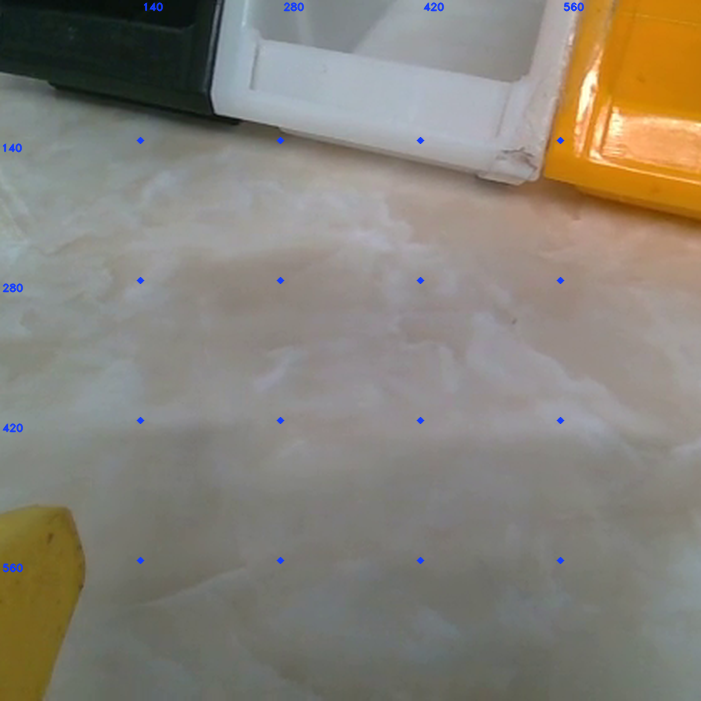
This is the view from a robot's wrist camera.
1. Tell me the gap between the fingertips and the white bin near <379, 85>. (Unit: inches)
6.6 inches.
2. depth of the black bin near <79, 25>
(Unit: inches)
10.0 inches.
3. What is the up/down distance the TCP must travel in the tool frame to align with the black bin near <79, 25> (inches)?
Up 2.3 inches.
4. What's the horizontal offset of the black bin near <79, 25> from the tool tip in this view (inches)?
Left 5.0 inches.
